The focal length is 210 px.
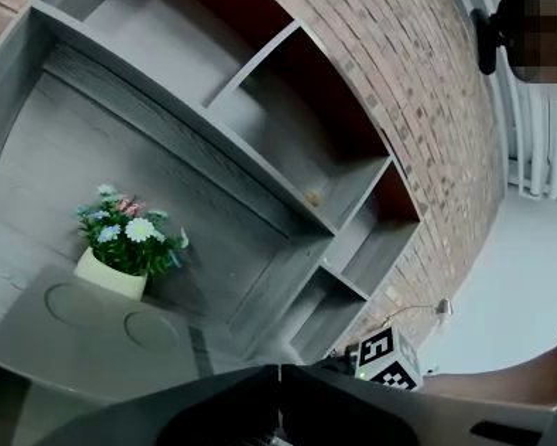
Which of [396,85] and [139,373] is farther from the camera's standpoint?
[396,85]

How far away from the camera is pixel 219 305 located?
1.592 ft

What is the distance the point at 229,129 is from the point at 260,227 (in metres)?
0.246

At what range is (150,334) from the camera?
24.1 centimetres

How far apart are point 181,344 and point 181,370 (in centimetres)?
5.3

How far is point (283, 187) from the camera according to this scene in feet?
1.153

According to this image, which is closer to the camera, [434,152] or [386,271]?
[386,271]

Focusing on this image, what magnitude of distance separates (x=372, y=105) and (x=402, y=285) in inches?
30.00

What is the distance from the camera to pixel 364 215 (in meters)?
0.632

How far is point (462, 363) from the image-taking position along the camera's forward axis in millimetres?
1045

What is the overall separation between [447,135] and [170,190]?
1.030m

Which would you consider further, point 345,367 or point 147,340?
point 345,367

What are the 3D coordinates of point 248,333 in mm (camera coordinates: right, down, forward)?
(-69, 245, 432)

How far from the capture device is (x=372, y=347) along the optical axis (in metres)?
0.232

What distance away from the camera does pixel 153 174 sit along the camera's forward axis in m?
0.362

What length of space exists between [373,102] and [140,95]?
56.3cm

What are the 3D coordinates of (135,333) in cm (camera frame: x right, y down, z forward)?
(-19.0, 13.7, 22.4)

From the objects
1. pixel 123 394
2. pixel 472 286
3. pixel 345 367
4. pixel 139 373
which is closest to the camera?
pixel 123 394

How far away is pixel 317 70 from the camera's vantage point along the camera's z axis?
13.82 inches

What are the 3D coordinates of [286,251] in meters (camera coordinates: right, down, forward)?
(0.018, 0.066, 0.499)

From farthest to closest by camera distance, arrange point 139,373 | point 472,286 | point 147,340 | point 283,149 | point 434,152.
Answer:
point 472,286 > point 434,152 > point 283,149 > point 147,340 > point 139,373

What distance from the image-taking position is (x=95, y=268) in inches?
10.22

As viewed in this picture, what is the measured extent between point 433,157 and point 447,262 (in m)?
0.712
